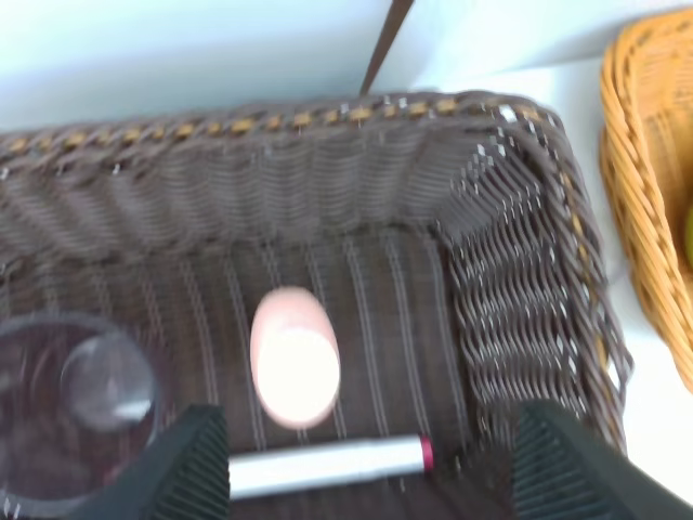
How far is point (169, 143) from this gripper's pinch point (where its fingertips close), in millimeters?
164

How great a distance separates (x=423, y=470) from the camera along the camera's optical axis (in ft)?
1.068

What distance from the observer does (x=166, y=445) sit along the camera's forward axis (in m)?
0.100

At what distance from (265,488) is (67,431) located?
10.0cm

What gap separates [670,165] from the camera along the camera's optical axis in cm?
36.4

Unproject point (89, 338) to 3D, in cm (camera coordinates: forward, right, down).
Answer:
(32.3, -12.9, 3.7)

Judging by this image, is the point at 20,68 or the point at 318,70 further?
the point at 318,70

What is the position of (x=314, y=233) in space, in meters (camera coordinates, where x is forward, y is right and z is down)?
(0.338, -0.020, -0.016)

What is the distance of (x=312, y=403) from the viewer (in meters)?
0.227

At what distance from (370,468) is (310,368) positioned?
0.361 feet

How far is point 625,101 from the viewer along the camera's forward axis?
0.302 meters

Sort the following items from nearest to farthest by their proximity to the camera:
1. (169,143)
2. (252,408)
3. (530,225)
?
(169,143), (530,225), (252,408)

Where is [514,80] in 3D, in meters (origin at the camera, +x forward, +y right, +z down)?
(0.368, 0.090, -0.102)

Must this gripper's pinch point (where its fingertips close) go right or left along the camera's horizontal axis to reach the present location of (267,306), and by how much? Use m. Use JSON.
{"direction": "left", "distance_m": 0.036}

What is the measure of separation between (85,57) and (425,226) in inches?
7.13

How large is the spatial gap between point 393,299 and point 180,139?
0.469ft

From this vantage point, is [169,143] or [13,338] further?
[13,338]

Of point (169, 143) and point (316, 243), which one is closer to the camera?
point (169, 143)

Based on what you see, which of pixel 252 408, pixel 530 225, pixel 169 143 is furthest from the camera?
pixel 252 408

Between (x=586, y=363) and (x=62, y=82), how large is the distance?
0.886ft

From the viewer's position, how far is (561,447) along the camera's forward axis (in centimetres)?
10.2

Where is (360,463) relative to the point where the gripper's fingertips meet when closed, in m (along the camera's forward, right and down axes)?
(0.192, 0.000, 0.065)

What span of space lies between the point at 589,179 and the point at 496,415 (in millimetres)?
140

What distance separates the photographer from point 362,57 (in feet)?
1.215

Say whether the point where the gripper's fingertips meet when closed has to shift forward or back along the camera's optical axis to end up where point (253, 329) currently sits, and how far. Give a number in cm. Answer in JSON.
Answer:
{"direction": "forward", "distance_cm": 12.2}

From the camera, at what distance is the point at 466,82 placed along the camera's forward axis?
36.6cm

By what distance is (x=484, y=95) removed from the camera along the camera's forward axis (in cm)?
26.6
